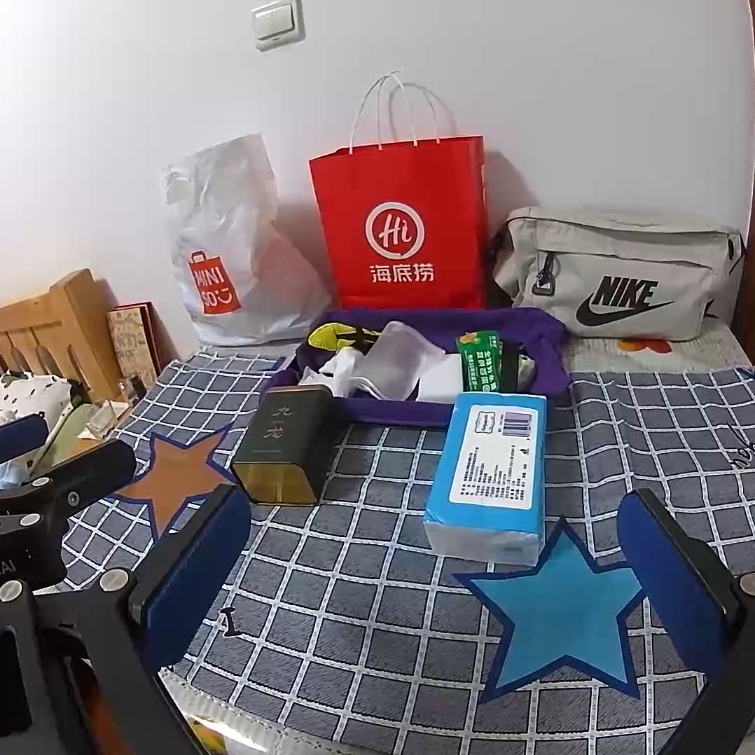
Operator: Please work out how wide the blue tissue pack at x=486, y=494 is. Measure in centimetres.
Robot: My estimate is 8.9 cm.
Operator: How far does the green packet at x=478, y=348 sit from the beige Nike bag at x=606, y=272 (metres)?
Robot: Somewhere around 0.209 m.
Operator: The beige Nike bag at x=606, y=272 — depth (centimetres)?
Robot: Estimated at 54.4 cm.
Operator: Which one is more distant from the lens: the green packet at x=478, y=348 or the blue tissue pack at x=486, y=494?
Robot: The green packet, I'd say.
